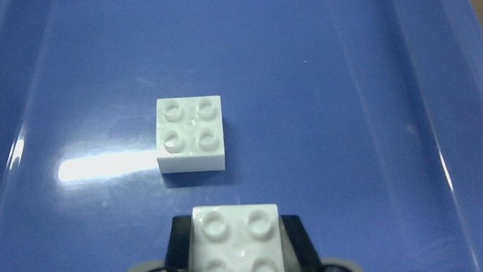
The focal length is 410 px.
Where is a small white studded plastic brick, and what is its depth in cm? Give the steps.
Pixel: (190, 145)
Opposite edges: (187, 98), (191, 171)
Apparent span = √((191 - 187)² + (171 - 98)²) = 73 px
Actual span ≈ 3.6 cm
Distance = focal length · actual span / apparent span = 410 · 3.6 / 73 = 20.2 cm
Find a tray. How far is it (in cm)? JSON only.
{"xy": [318, 11], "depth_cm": 25.6}
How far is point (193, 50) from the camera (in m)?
0.243
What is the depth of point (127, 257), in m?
0.185
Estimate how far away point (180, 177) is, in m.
0.204
